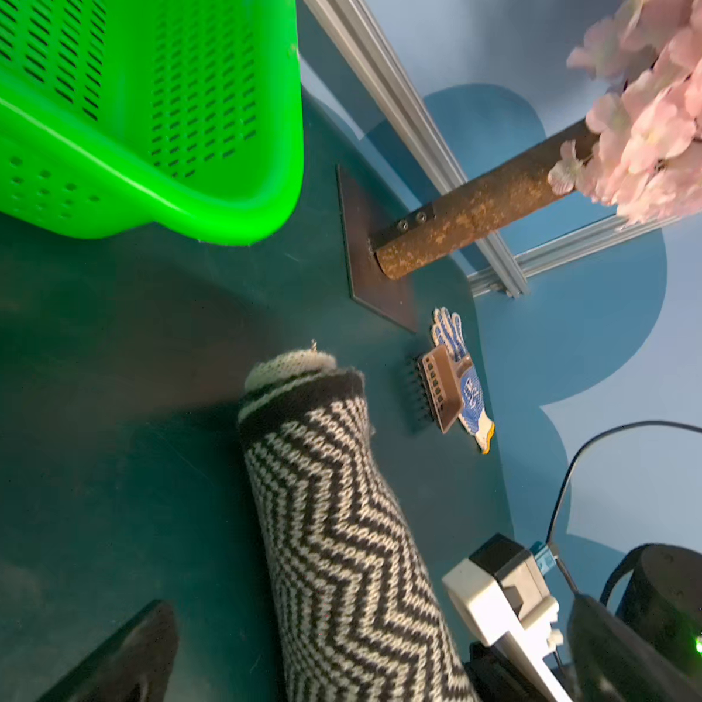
**Question:** What up/down adjustment of the end effector, in its own frame, centers it on the cloth at pixel (x=368, y=644)? A rough figure will do. Spell it out.
**Answer:** Nine centimetres down

**Question:** How far forward of the tool tip is the cloth at pixel (x=368, y=644), along the tool axis? A rough figure will do. Spell it out.
**Answer:** Four centimetres

